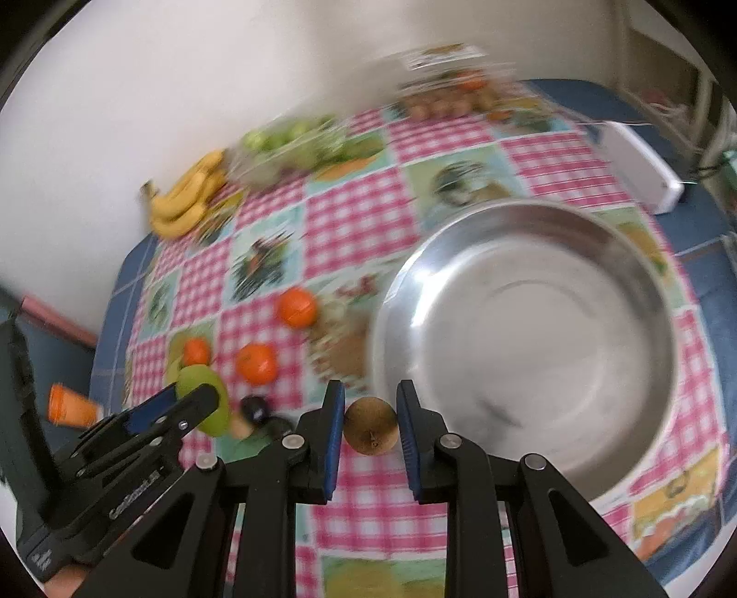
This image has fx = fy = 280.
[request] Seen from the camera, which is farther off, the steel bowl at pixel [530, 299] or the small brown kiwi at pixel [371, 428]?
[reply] steel bowl
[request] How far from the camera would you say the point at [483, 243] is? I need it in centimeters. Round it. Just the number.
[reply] 21
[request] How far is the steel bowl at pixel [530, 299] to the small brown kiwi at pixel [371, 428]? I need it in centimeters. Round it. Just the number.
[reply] 16
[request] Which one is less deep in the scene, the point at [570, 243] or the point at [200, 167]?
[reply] point at [570, 243]
